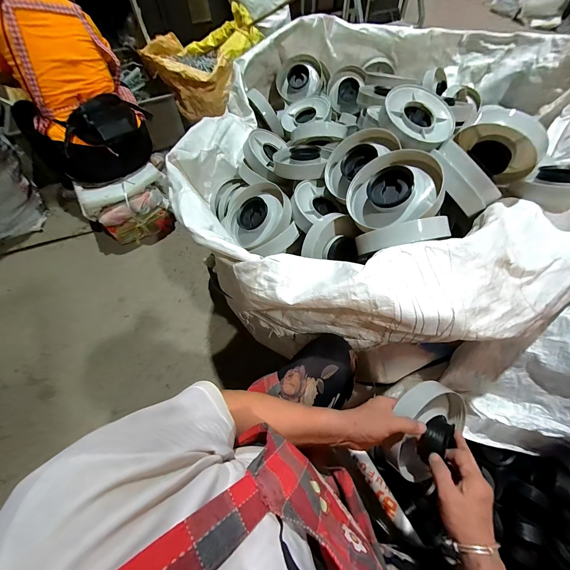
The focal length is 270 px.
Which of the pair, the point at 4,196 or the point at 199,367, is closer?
the point at 199,367

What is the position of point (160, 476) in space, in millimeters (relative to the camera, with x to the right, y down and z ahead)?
(-81, 125, 175)

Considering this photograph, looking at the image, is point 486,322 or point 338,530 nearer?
point 338,530

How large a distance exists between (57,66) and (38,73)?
0.071 m

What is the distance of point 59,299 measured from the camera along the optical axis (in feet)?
3.896

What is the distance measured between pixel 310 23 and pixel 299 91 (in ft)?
0.733

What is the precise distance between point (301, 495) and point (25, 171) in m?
1.985

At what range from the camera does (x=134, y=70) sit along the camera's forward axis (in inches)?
70.24

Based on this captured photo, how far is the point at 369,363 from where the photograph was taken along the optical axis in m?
0.632

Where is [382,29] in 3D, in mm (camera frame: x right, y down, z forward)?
(369, -964, 1018)

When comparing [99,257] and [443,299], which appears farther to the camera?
[99,257]

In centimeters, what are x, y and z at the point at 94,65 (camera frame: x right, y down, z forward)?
(-71.1, -82.0, 100.7)

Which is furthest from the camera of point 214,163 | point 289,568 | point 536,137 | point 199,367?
point 199,367

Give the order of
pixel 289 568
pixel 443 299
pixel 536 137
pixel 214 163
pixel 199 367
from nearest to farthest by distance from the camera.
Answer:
pixel 289 568 → pixel 443 299 → pixel 536 137 → pixel 214 163 → pixel 199 367

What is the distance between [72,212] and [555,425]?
2054 millimetres

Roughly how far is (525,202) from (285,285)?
1.719ft

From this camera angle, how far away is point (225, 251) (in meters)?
0.469

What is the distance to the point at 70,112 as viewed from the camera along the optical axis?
3.244ft

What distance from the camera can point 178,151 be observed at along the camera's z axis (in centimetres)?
62.9

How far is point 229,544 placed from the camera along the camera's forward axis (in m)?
0.168

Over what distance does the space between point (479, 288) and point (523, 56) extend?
1085 mm

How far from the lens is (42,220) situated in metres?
1.317

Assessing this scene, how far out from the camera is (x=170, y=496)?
17.5 centimetres
